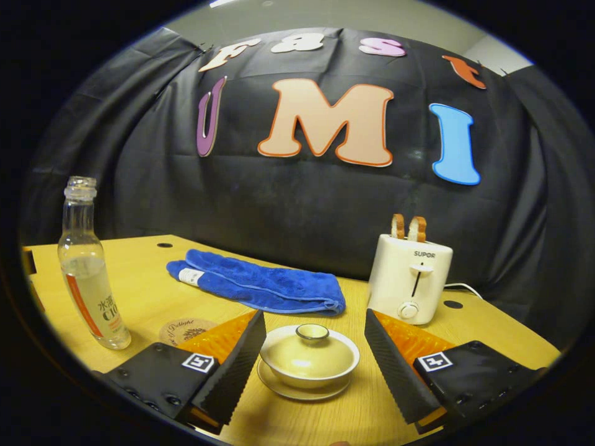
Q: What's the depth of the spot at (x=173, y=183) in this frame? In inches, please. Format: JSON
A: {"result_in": 26.2}
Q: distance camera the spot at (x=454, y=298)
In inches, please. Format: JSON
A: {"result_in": 14.9}
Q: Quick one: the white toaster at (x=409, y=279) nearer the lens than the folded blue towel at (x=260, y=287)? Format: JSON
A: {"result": true}
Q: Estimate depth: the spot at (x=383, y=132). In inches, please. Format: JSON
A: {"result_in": 18.2}
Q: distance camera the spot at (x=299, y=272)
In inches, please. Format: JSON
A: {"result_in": 18.3}
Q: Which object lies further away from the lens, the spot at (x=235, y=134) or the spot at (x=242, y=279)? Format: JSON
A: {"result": "spot at (x=235, y=134)"}
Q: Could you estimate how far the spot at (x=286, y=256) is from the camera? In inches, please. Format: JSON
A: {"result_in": 23.3}
